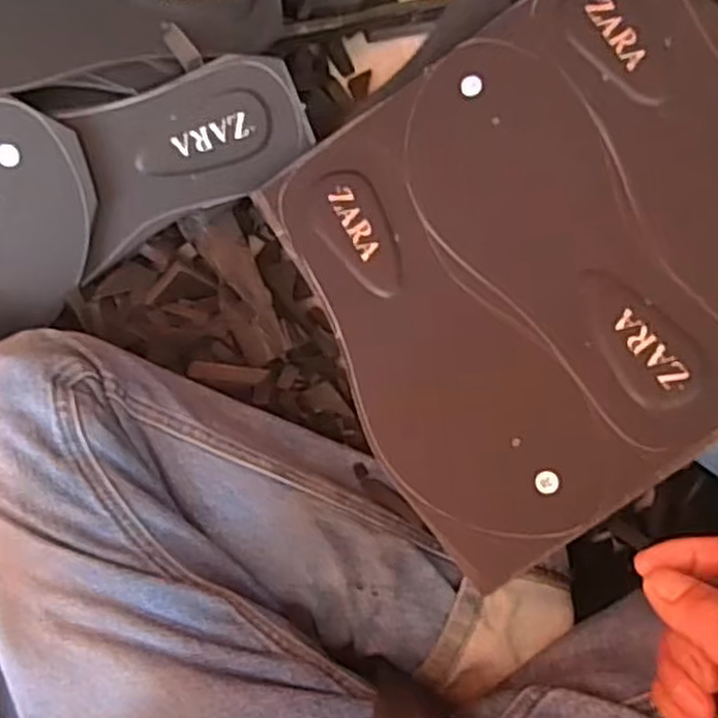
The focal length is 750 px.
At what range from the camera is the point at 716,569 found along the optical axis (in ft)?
1.041

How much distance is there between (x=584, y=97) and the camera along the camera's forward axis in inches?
16.54

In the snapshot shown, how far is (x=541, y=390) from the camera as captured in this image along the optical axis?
39.0cm

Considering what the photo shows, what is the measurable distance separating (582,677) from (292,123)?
35.2 cm

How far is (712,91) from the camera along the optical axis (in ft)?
1.323

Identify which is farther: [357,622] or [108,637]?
[357,622]

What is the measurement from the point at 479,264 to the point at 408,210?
0.165ft

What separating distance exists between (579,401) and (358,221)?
0.155 meters

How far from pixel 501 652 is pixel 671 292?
22.4 centimetres

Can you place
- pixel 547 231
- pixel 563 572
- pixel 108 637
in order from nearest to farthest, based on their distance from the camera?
pixel 108 637 → pixel 547 231 → pixel 563 572

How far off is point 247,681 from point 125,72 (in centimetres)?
34.0

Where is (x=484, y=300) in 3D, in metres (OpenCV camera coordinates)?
(0.065, -0.029, 0.408)

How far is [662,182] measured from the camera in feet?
1.313

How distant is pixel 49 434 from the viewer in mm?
368

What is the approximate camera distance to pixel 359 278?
0.422 metres

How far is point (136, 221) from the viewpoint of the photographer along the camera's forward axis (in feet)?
1.488

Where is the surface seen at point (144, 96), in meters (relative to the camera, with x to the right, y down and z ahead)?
(-0.122, -0.146, 0.429)

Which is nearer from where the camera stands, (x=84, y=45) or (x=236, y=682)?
(x=236, y=682)

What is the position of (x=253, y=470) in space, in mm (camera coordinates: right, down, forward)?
(-60, 64, 417)

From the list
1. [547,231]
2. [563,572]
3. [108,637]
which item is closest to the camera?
[108,637]

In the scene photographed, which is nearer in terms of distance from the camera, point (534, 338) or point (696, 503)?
point (534, 338)

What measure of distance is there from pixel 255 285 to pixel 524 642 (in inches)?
10.77

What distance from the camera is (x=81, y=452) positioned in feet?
1.218
